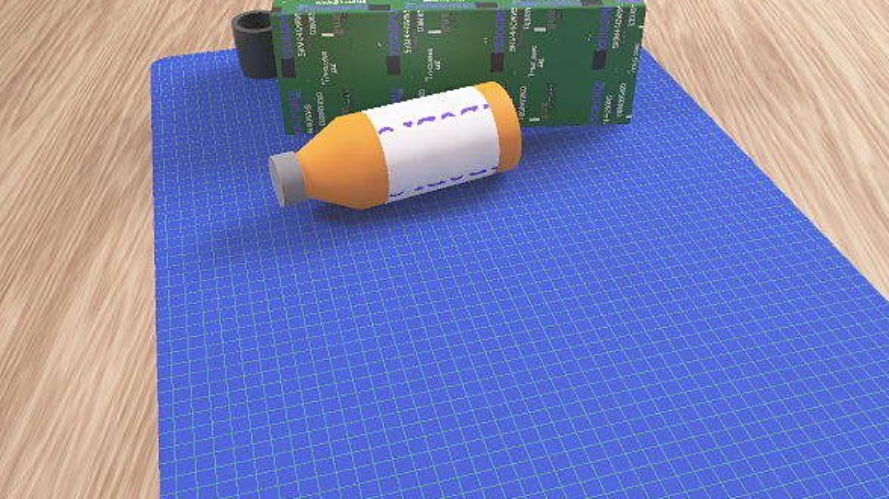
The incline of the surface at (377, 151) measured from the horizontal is 49°.
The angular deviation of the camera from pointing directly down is 50°.
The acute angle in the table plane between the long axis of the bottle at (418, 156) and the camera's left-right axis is 24°.
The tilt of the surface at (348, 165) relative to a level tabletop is 61°.
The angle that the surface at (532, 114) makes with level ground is 90°.
